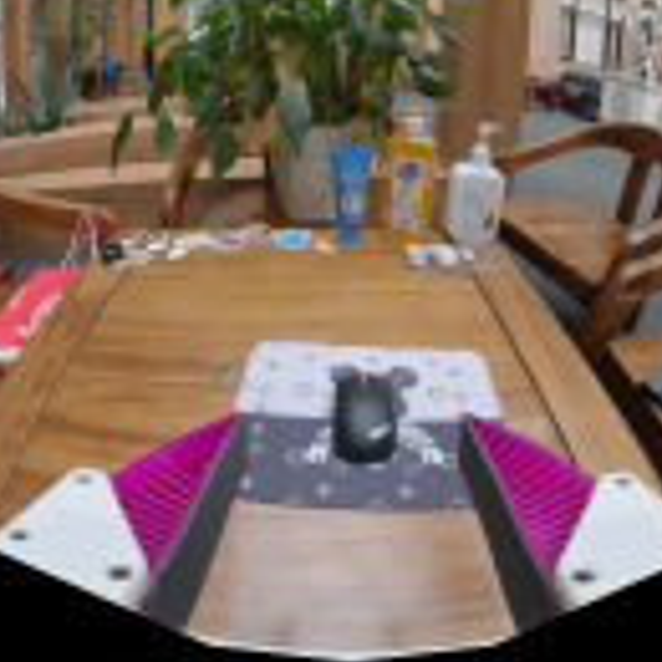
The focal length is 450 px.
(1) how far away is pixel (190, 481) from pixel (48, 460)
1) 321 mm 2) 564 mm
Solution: 1) 321 mm
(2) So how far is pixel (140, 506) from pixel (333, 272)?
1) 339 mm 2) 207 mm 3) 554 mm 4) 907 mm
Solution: 3) 554 mm
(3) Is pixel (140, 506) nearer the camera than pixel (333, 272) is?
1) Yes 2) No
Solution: 1) Yes
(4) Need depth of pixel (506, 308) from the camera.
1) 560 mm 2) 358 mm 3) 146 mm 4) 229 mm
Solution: 1) 560 mm
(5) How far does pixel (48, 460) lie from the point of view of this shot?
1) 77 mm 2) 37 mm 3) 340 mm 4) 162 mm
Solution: 3) 340 mm
